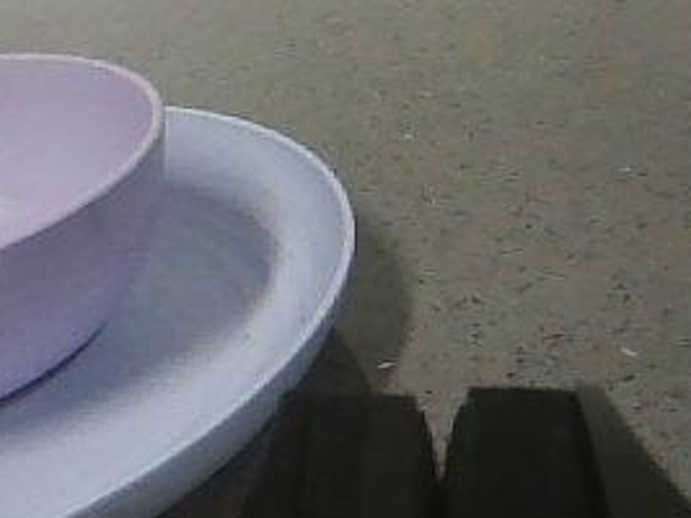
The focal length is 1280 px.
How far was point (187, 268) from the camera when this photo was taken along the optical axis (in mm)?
360

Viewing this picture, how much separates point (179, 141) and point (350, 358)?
0.353 ft

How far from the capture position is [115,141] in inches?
13.95

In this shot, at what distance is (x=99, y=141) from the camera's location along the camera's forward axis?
360 millimetres

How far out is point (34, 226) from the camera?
0.273 metres

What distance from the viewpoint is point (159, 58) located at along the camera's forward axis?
21.80 inches

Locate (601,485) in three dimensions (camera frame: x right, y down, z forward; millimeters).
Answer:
(19, 17, 96)

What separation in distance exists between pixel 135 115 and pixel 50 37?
0.268m

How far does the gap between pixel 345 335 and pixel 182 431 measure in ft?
0.186

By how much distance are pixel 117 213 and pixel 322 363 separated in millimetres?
69

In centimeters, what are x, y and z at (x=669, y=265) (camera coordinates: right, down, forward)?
(8.9, 0.2, 34.9)

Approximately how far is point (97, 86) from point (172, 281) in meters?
0.058

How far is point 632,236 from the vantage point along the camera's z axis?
366mm

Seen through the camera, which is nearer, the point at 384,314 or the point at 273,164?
the point at 384,314

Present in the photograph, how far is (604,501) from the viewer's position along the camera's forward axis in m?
0.094

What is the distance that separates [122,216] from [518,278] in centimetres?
11.5

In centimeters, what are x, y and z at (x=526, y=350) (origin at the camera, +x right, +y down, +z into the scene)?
(4.6, 2.3, 32.2)

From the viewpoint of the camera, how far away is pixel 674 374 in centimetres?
30.6

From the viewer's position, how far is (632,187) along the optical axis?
393 mm
